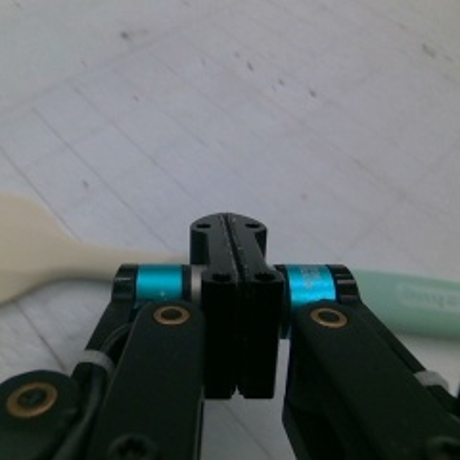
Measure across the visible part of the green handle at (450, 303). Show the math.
Actual span ≈ 1.3 cm
Endpoints: (446, 336), (453, 283)
Span in pixels = √((453 - 446)² + (336 - 283)²) = 53 px
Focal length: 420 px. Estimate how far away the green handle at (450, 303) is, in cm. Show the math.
Distance = focal length × actual span / span in pixels = 420 × 1.3 / 53 = 10.3 cm
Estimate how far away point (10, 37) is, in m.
0.186
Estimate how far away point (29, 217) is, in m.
0.134
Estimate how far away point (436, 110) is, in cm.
17.8
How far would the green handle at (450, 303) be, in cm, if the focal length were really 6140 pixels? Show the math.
Distance = focal length × actual span / span in pixels = 6140 × 1.3 / 53 = 150.6 cm
